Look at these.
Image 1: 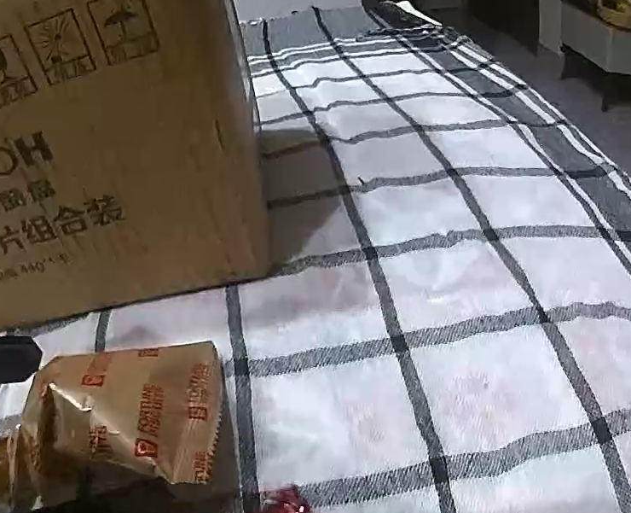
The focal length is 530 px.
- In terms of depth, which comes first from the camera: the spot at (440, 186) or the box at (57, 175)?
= box at (57, 175)
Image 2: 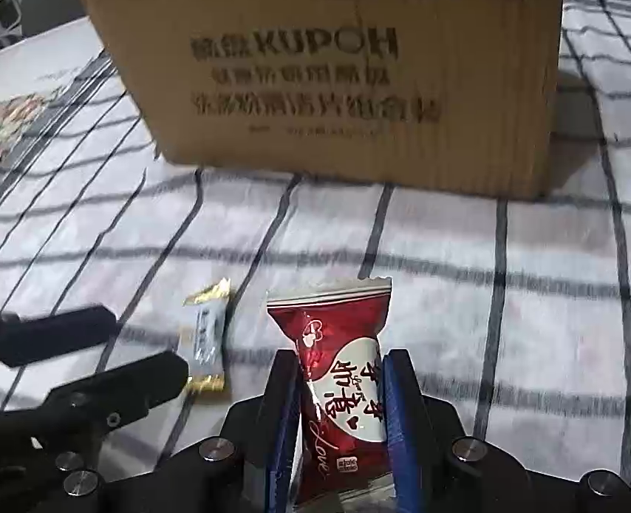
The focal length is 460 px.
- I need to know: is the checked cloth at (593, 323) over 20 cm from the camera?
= No.
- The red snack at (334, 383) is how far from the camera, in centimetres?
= 11.2
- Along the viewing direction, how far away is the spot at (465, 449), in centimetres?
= 7.7
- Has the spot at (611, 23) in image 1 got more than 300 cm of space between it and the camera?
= No.
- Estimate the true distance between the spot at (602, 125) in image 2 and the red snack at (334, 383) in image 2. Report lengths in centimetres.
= 23.2
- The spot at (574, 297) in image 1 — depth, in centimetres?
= 19.6
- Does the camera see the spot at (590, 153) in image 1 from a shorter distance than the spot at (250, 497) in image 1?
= No.
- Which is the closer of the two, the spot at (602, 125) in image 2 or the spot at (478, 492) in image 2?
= spot at (478, 492) in image 2
